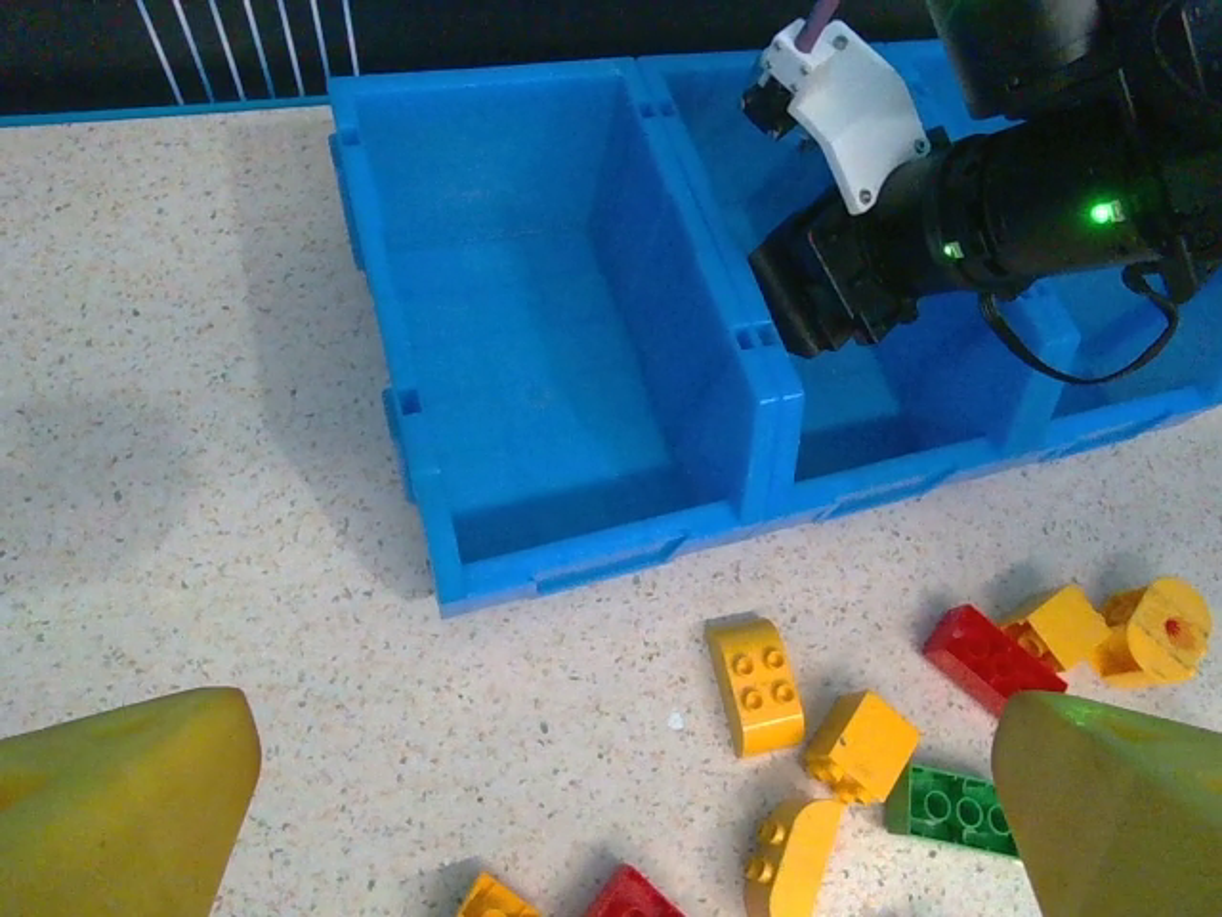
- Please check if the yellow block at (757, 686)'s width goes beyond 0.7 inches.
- yes
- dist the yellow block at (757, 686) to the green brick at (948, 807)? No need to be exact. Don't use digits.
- four inches
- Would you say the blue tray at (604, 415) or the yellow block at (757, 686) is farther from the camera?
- the blue tray
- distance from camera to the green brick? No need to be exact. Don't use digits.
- fourteen inches
